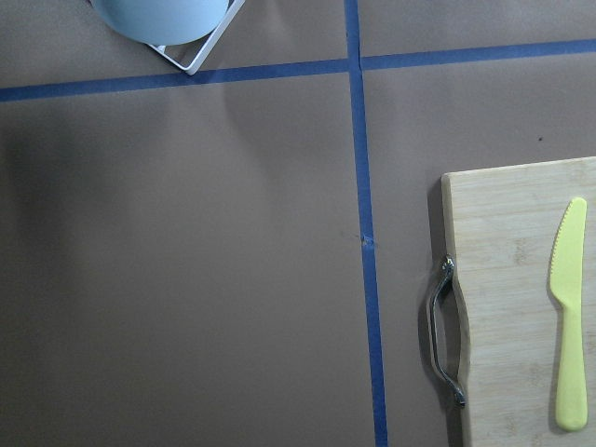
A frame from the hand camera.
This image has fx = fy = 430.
[request] Which is farther out, pixel (204,200) or pixel (174,19)?
[reply] Pixel (204,200)
[request] Would you say pixel (415,121) sits under 200 mm away from the camera? True or false?
[reply] False
[request] depth from camera for pixel (411,316)
Report lengths in mm.
[reply] About 333 mm
[request] Tell me how far into the scene pixel (106,216) sits, measured from the camera. Report lengths in mm.
[reply] About 325 mm
[request] I'd like the distance from the camera to pixel (528,417). Report lengths in mm.
[reply] About 321 mm
[request] If I'm looking through this camera, how far away is pixel (156,180)? Report lengths in mm.
[reply] About 324 mm
